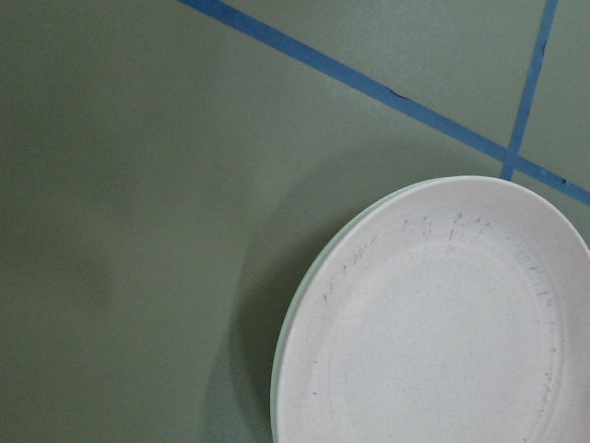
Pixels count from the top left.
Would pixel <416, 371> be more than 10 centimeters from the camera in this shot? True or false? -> True
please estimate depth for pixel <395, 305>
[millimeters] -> 246 millimeters or so.
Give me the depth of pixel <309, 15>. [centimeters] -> That's 23.8 centimeters.
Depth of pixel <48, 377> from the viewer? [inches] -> Depth: 7.9 inches.
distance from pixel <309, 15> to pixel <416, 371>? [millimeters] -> Around 212 millimeters.
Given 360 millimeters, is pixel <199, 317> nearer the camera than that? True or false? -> True
